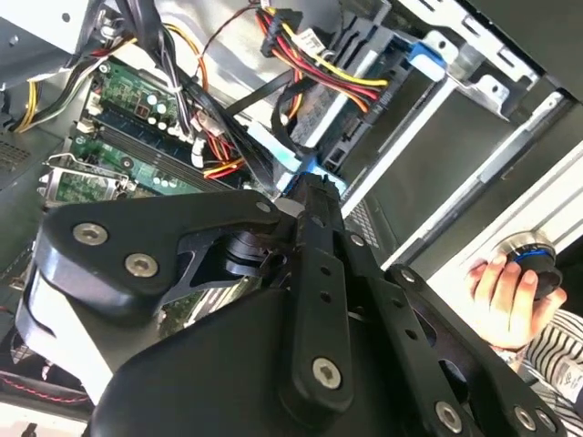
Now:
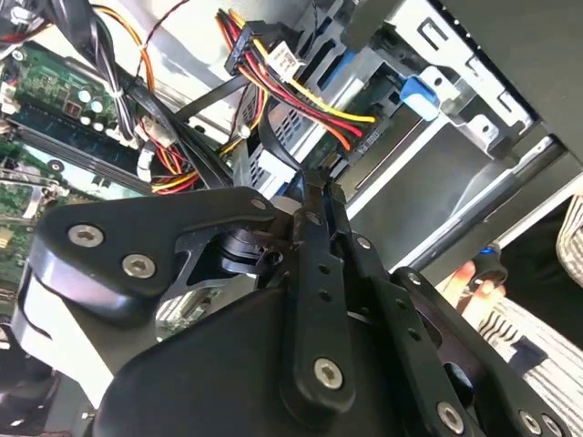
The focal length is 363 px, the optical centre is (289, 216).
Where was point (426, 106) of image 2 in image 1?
[433, 66]
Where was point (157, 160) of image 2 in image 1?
[208, 148]
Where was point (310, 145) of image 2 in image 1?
[333, 112]
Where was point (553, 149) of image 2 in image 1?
[565, 104]
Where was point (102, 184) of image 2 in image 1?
[163, 178]
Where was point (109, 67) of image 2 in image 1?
[172, 67]
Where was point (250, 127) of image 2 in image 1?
[288, 116]
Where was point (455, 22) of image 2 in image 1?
out of view
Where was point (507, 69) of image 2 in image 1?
[501, 23]
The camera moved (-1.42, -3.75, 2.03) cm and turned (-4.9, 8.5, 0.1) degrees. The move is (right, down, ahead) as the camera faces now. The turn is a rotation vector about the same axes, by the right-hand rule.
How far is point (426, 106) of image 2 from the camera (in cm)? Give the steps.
In image 1: (433, 66)
Lens distortion: small
With the camera's turn undone = (433, 66) rotated by (4.9, -8.5, -0.1) degrees = (378, 36)
Shift in y = 36 - 106 = -70 px
Pixels from centre = 36 - 216 = -180 px
Depth = (focal length × move down - pixels from centre × move ahead) / shift = (363 × (-3.75) - (-180) × 2.03) / (-70) = (-1361.25 - (-365.4)) / (-70) = -995.85 / (-70) = 14.2 cm
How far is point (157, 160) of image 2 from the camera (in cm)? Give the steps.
In image 1: (208, 148)
Lens distortion: small
With the camera's turn undone = (208, 148) rotated by (4.9, -8.5, -0.1) degrees = (147, 111)
Shift in y = 111 - 160 = -49 px
Pixels from centre = 111 - 216 = -105 px
Depth = (focal length × move down - pixels from centre × move ahead) / shift = (363 × (-3.75) - (-105) × 2.03) / (-49) = (-1361.25 - (-213.15)) / (-49) = -1148.1 / (-49) = 23.4 cm
